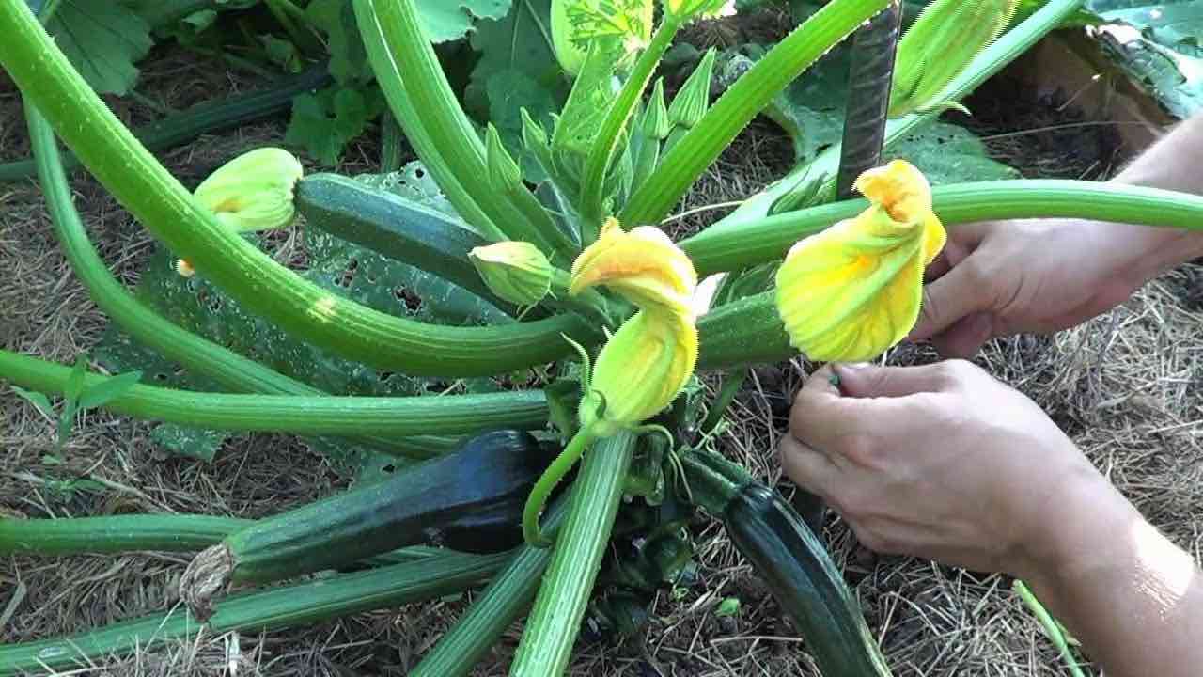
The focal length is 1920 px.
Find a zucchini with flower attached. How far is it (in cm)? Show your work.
Position in the image: (382, 517)
Edges: (180, 582), (556, 452)
Span in pixels = √((556 - 180)² + (582 - 452)²) = 398 px
True span ≈ 19.0 cm
Depth = focal length · true span / span in pixels = 1920 · 19.0 / 398 = 91.7 cm
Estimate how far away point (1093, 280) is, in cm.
102.1
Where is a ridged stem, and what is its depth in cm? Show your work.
Position in the image: (155, 322)
Edges: (25, 119), (429, 455)
Span in pixels = √((429 - 25)² + (455 - 119)²) = 525 px
True span ≈ 27.2 cm
Depth = focal length · true span / span in pixels = 1920 · 27.2 / 525 = 99.5 cm
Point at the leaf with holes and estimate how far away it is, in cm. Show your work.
Position in the image: (293, 352)
Edges: (106, 367), (496, 308)
Span in pixels = √((496 - 106)² + (367 - 308)²) = 394 px
True span ≈ 22.6 cm
Depth = focal length · true span / span in pixels = 1920 · 22.6 / 394 = 110.1 cm
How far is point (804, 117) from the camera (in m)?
1.21
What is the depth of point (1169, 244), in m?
1.02
